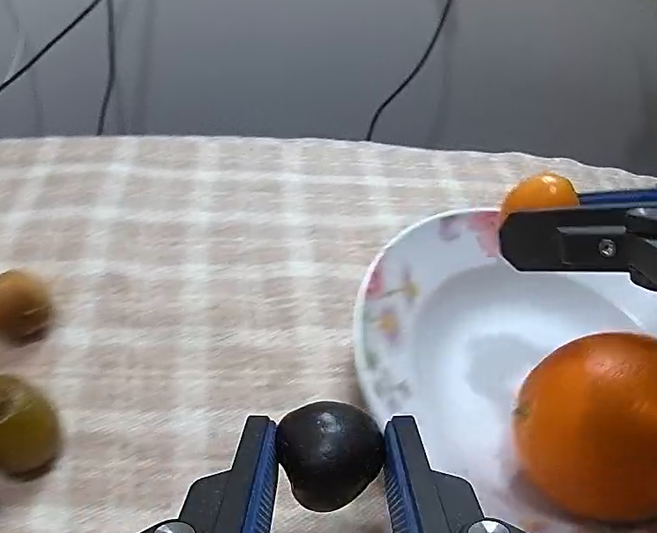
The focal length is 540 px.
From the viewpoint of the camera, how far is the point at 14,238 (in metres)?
0.235

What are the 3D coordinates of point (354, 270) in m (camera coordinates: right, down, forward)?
(0.012, 0.002, 0.257)

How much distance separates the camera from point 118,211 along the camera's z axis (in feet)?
0.849

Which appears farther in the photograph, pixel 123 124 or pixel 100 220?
pixel 123 124

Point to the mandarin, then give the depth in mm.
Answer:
(541, 193), 160 mm

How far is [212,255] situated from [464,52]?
1.153 feet

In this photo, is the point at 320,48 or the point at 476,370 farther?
the point at 320,48

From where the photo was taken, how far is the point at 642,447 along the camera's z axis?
135 mm

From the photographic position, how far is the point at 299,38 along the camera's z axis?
0.444 meters

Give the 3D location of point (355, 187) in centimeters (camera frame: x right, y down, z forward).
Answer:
(1.6, -4.6, 31.0)

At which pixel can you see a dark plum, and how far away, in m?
(331, 455), 0.112 m

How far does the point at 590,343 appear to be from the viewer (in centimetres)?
16.2

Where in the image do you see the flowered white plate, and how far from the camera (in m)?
[430, 272], 0.229 m

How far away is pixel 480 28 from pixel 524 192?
1.200 feet

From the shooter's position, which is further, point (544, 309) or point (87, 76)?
point (87, 76)

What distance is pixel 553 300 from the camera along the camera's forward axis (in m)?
0.247

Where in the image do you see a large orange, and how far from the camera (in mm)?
[617, 426], 139 mm

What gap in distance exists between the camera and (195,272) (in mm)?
240

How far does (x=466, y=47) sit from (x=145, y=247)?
370 millimetres

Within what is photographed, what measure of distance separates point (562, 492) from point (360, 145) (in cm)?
25.8

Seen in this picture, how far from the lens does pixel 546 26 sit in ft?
1.516
